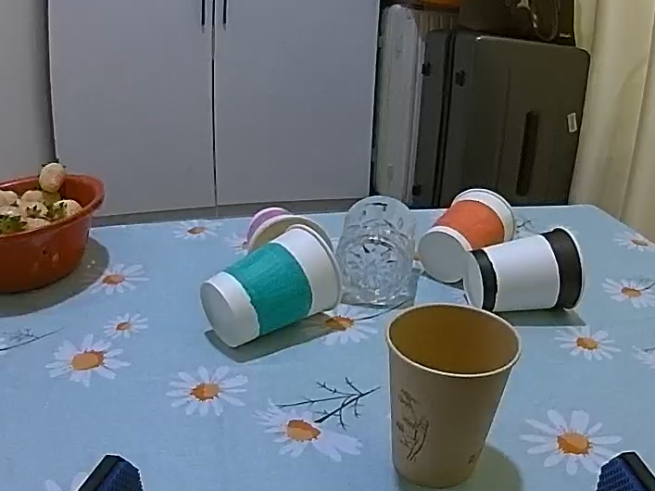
Question: In 'from the camera, the teal-banded cup @ (285, 282) is on the ___ of the orange-banded cup @ (481, 220)', which option is incorrect, left or right?
Answer: right

Question: To find the orange-banded cup @ (481, 220) in the image after spotting the teal-banded cup @ (285, 282), should I look right or left?
Answer: right

